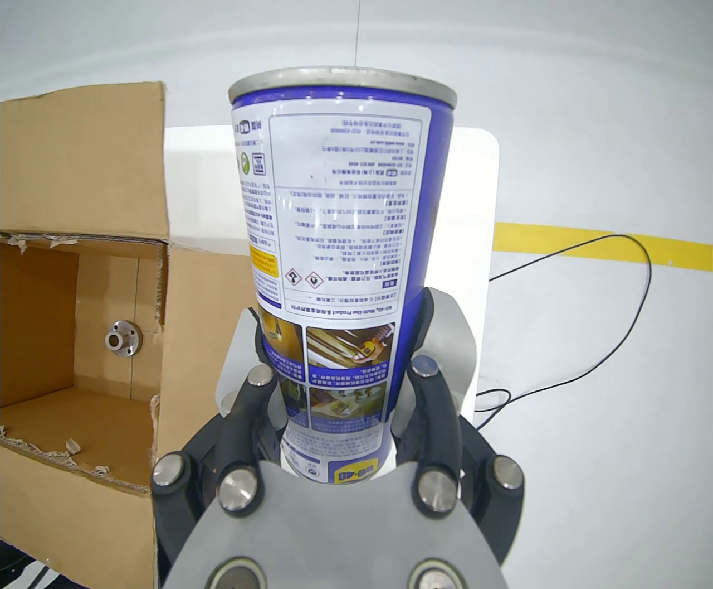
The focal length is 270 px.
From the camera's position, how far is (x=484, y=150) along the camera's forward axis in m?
0.35

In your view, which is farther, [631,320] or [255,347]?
[631,320]

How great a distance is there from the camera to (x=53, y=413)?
346 millimetres

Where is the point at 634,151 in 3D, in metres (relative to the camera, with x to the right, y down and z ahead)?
(1.033, -0.541, 0.883)

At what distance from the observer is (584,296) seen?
2.862 ft

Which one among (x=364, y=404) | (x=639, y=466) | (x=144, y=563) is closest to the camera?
(x=364, y=404)

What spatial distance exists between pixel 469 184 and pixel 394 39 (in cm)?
103.0

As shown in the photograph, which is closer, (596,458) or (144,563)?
(144,563)

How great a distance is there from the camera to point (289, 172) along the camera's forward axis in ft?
0.20

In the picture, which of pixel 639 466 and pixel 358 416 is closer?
pixel 358 416

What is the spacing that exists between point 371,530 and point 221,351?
0.626 ft

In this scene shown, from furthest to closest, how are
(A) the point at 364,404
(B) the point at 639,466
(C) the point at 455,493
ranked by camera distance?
(B) the point at 639,466 > (A) the point at 364,404 > (C) the point at 455,493

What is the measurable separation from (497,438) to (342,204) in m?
1.08

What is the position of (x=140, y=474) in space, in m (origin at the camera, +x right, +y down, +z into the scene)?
(-0.216, 0.179, 0.271)

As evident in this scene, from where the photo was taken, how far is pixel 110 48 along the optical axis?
107.2 centimetres

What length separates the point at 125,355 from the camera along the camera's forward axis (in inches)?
15.74

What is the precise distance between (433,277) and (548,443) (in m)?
0.91

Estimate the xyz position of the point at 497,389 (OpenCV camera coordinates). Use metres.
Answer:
(0.491, 0.301, 0.902)

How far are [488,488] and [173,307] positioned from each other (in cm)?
23.5

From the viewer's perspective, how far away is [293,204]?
6.5 cm

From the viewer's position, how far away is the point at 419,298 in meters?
0.09

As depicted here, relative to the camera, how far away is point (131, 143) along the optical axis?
0.21 metres

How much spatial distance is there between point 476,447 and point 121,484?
0.34 m
